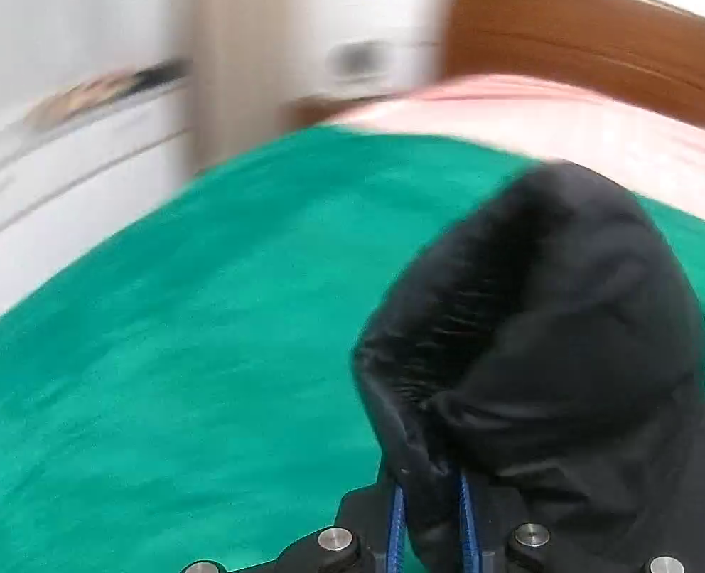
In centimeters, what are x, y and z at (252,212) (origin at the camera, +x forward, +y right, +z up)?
(57.9, -13.6, 10.1)

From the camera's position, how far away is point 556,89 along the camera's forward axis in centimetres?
126.7

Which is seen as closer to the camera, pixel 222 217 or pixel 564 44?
pixel 222 217

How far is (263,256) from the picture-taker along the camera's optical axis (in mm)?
489

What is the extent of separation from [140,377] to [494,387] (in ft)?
1.09

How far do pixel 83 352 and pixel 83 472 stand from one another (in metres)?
0.14

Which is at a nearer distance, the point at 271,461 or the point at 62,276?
the point at 271,461

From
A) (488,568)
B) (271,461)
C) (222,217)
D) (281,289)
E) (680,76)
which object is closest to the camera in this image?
(488,568)

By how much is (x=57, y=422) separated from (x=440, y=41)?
1.90m

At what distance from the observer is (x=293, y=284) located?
446 millimetres

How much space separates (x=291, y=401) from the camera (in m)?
0.32

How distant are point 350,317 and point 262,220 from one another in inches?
8.90

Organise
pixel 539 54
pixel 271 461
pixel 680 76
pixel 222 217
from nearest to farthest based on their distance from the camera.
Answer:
pixel 271 461 < pixel 222 217 < pixel 680 76 < pixel 539 54

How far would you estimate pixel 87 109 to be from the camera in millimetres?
1426

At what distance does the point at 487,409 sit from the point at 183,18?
7.092ft

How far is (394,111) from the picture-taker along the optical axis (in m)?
1.04

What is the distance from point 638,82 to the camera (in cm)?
124.9

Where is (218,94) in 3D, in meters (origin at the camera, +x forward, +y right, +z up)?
(1.861, -0.652, 0.904)

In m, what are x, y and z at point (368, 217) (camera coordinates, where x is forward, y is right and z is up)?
(0.559, 0.019, 0.089)

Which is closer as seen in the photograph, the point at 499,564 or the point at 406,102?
the point at 499,564

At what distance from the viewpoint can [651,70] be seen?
47.41 inches

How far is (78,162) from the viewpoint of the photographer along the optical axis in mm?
1485

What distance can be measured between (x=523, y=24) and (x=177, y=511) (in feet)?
6.03
